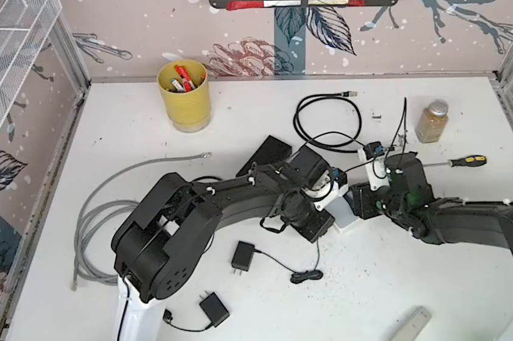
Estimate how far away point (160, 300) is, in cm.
52.9
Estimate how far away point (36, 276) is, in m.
0.887
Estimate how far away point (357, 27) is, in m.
1.173
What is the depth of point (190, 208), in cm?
56.4
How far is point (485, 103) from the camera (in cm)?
120.1
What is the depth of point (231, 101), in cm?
117.0
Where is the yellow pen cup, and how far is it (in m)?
(186, 85), 1.064 m
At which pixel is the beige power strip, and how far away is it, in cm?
(408, 333), 78.0 cm
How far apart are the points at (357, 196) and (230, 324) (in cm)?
34.1
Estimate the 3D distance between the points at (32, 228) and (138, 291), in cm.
60.6
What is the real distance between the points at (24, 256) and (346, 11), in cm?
94.3
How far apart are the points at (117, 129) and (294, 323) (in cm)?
63.6
